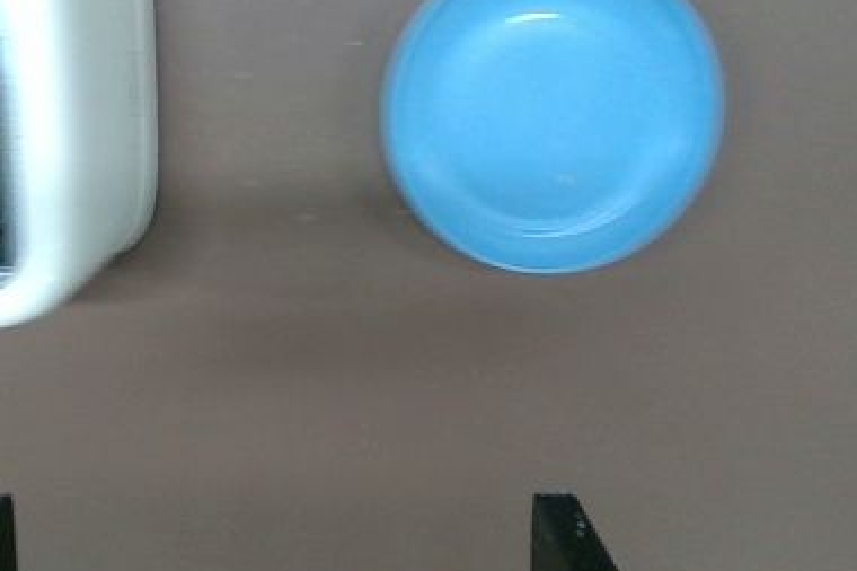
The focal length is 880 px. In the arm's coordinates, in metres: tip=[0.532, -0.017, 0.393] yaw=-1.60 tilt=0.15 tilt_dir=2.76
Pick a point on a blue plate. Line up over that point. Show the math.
Blue plate: at (553, 104)
Where the gripper would land: (348, 134)
Gap right in the image ≈ 0.127 m
Gap up in the image ≈ 0.018 m
Image right, in the arm's axes = (cos(yaw), sin(yaw)) = (cos(-1.60), sin(-1.60)) = (-0.029, -1.000)
Image up, in the arm's axes = (-sin(yaw), cos(yaw)) = (1.000, -0.029)
Move = gap right × image right + gap up × image up = 0.127 × (-0.029, -1.000) + 0.018 × (1.000, -0.029) = (0.014, -0.128) m
New position = tip + move = (0.532, -0.017) + (0.014, -0.128) = (0.546, -0.145) m
Length of the move = √(0.014² + (-0.128)²) = 0.129 m
Already lined up (within 0.02 m)? 0.129 ≥ 0.02, so no
